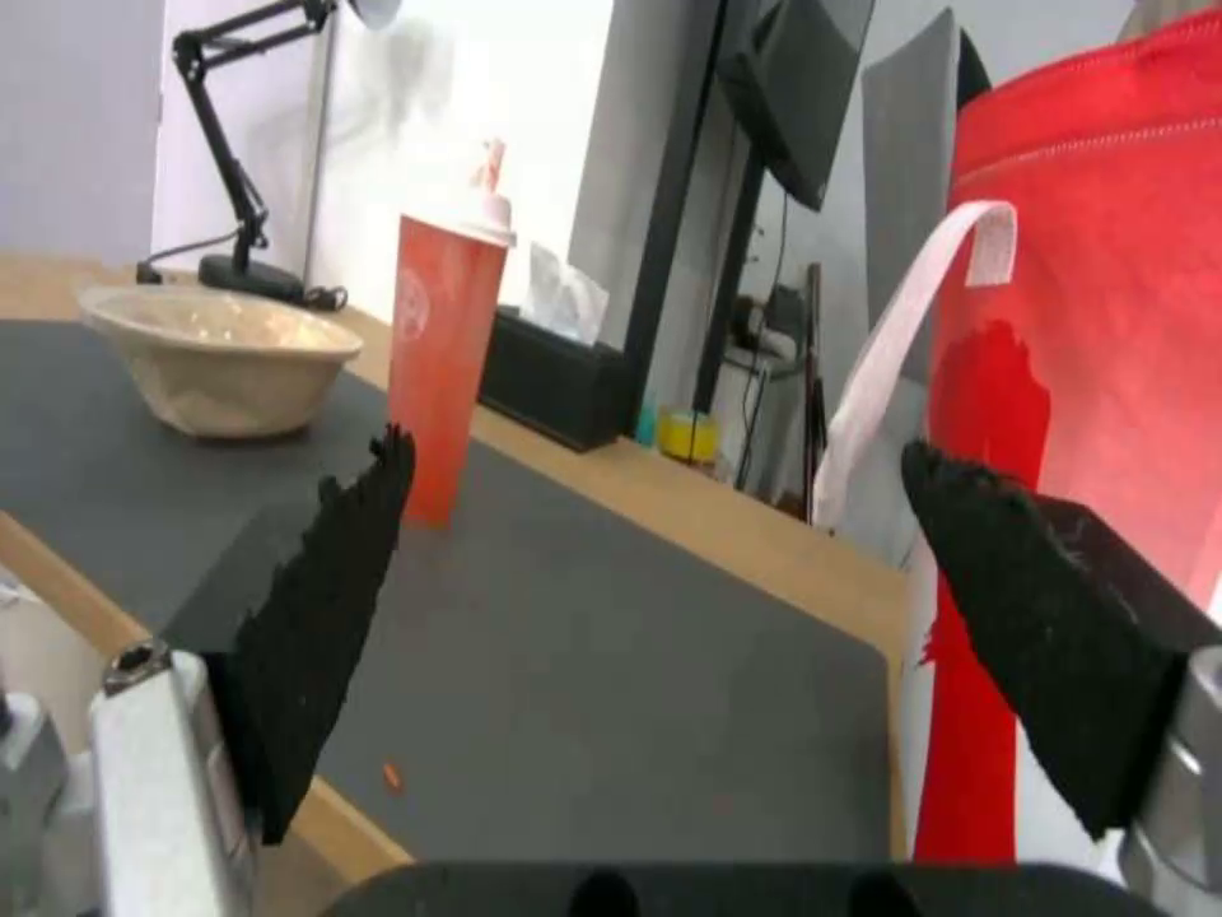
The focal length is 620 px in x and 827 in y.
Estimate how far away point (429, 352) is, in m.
0.442
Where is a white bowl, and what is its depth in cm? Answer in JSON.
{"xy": [227, 364], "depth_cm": 46.2}
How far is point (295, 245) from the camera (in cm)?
114.2
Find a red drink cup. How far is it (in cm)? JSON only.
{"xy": [456, 243], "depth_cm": 42.0}
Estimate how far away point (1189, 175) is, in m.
0.150
